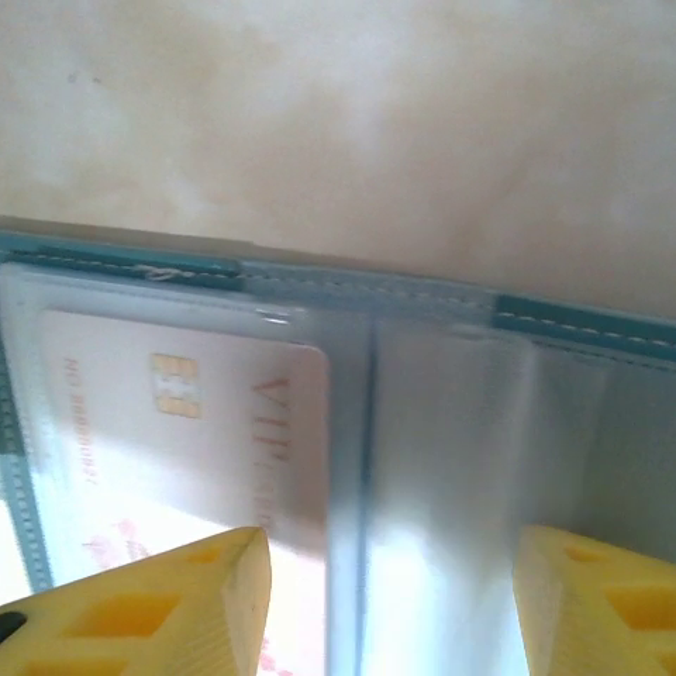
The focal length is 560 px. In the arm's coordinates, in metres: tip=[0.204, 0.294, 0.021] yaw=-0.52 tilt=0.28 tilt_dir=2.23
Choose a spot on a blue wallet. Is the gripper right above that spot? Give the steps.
Blue wallet: pixel (490, 411)
Going straight down, the gripper lands at: (404, 519)
Error right in the image ≈ 0.014 m
Error up in the image ≈ 0.023 m
Image right, in the arm's axes = (cos(yaw), sin(yaw)) = (cos(-0.52), sin(-0.52)) = (0.868, -0.497)
Image up, in the arm's axes = (-sin(yaw), cos(yaw)) = (0.497, 0.868)
Move = error right × image right + error up × image up = 0.014 × (0.868, -0.497) + 0.023 × (0.497, 0.868) = (0.024, 0.013) m
Goal = tip + move = (0.204, 0.294) + (0.024, 0.013) = (0.228, 0.307) m
Length of the move = √(0.024² + 0.013²) = 0.027 m
Lined up (within 0.02 m)? 0.027 ≥ 0.02, so no
